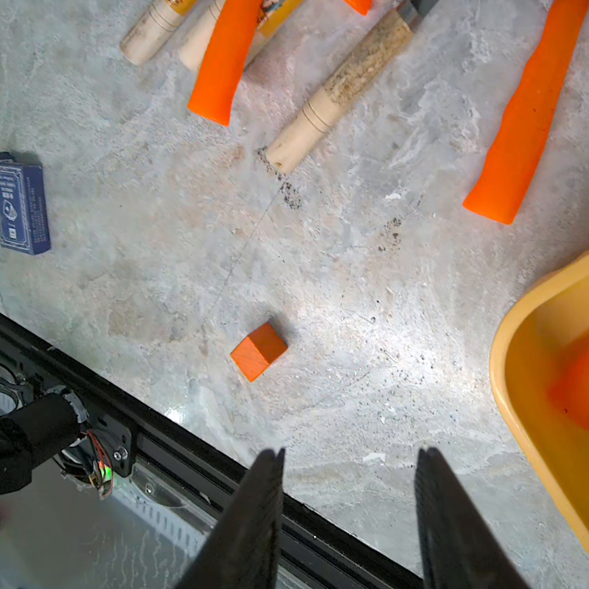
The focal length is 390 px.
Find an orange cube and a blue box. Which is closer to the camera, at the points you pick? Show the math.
Orange cube: at (259, 351), depth ≈ 32.0 cm
Blue box: at (20, 203), depth ≈ 42.1 cm
Depths: 32.0 < 42.1
Answer: orange cube
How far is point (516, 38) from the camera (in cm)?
23.4
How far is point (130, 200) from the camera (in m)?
0.384
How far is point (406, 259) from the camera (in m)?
0.287
